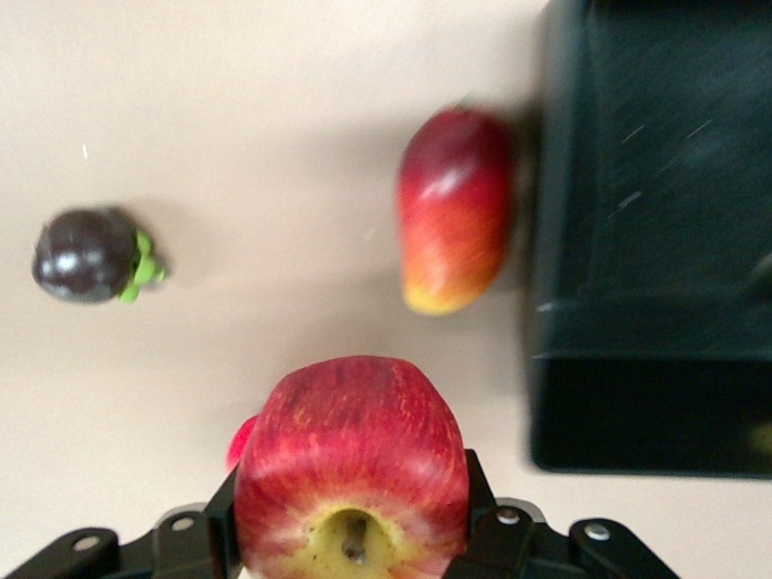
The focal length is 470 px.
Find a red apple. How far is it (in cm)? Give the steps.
Location: (352, 479)
Endpoints: (239, 467), (466, 467)
Span in the image = 466 - 239 = 227 px
Physical span ≈ 6.1 cm
Depth = focal length · physical span / span in the image = 470 · 6.1 / 227 = 12.6 cm
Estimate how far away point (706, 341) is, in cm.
31.2
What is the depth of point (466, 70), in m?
0.26
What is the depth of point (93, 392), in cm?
40.2
